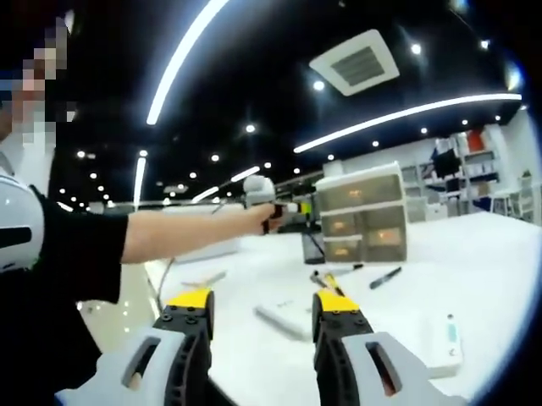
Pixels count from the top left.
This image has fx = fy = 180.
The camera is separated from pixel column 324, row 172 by 547.4 cm.
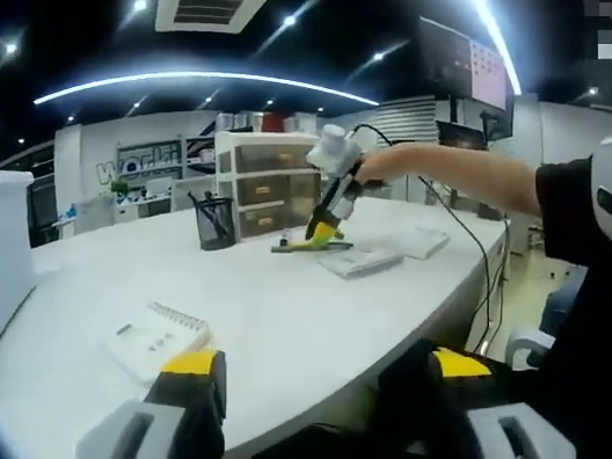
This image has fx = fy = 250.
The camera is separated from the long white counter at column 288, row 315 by 24.6 cm.
